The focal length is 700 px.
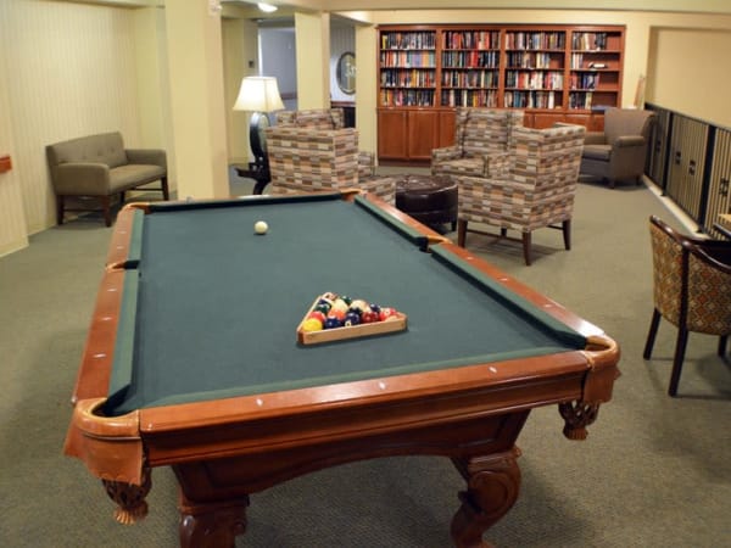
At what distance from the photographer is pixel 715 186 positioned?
23.0 feet

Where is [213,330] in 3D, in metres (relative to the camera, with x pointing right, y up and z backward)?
(-0.45, -0.17, -2.09)

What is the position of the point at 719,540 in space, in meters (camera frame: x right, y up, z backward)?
(1.21, -0.91, -2.40)

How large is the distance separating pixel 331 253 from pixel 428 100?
881 cm

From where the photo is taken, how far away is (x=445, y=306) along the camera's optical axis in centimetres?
227

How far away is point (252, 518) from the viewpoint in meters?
2.52

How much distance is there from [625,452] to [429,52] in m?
9.08

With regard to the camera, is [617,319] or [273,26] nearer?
[617,319]

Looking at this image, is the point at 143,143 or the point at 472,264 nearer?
the point at 472,264

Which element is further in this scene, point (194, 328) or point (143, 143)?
point (143, 143)

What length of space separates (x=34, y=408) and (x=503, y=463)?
7.74 feet

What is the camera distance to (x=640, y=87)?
34.6 ft

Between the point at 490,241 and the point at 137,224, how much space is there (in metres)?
3.81

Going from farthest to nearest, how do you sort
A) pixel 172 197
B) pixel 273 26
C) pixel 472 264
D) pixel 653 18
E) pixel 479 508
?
pixel 273 26 > pixel 653 18 > pixel 172 197 > pixel 472 264 > pixel 479 508

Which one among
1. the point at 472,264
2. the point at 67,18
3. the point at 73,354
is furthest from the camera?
the point at 67,18

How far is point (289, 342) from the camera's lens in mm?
1996

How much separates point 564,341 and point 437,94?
380 inches

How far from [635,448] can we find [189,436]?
2132mm

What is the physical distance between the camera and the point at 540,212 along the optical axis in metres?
5.68

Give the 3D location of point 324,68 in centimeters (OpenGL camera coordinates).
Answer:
(-52, 259, -889)

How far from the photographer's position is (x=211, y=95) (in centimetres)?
588

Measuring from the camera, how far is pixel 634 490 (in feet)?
8.80

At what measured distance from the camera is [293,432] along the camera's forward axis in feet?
5.29
